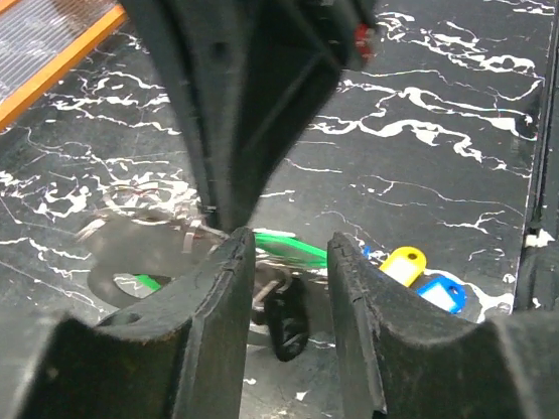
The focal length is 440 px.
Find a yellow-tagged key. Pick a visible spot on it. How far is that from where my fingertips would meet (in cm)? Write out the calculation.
Where the fingertips would meet: pixel (289, 237), depth ~ 14.9 cm
Yellow-tagged key: pixel (403, 266), depth ~ 26.7 cm
Forward = object depth - fingertip depth = 26.7 - 14.9 = 11.8 cm
Right of the fingertips ~ 6.8 cm
Down from the fingertips ~ 3.2 cm
Distance = sqrt(forward**2 + right**2 + down**2) = sqrt(11.8**2 + 6.8**2 + 3.2**2) = 14.0 cm
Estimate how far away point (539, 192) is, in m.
0.30
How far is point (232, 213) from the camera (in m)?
0.17
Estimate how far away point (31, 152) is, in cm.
38.4
